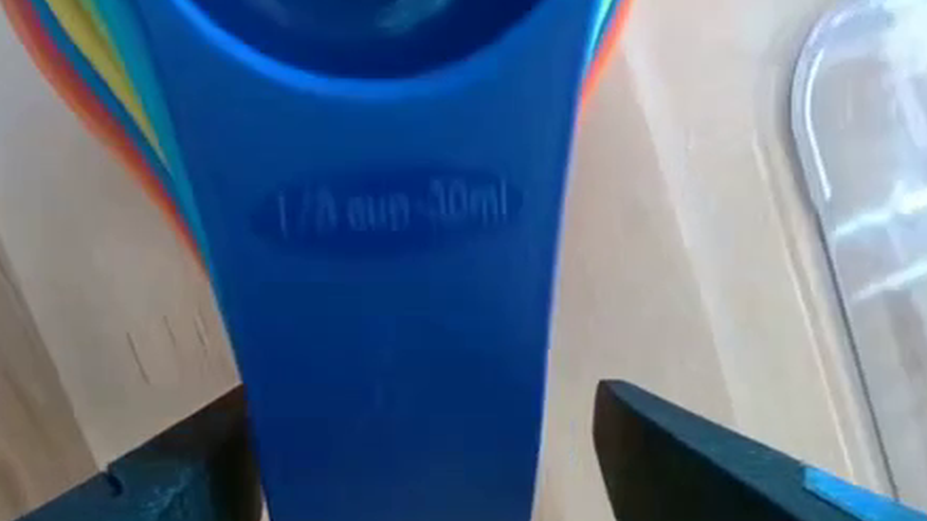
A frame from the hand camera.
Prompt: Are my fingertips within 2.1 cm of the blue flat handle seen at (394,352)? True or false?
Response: false

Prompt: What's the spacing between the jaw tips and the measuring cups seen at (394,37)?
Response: about 0.063 m

